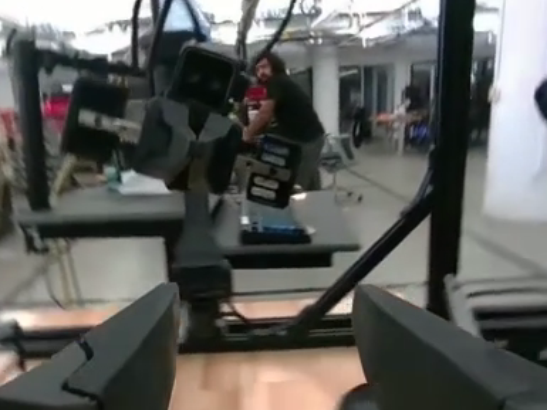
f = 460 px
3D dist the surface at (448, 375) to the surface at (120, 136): 30.0 cm.
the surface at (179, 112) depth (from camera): 34.0 cm.
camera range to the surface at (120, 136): 32.7 cm.
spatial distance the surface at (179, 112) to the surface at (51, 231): 80.3 cm.
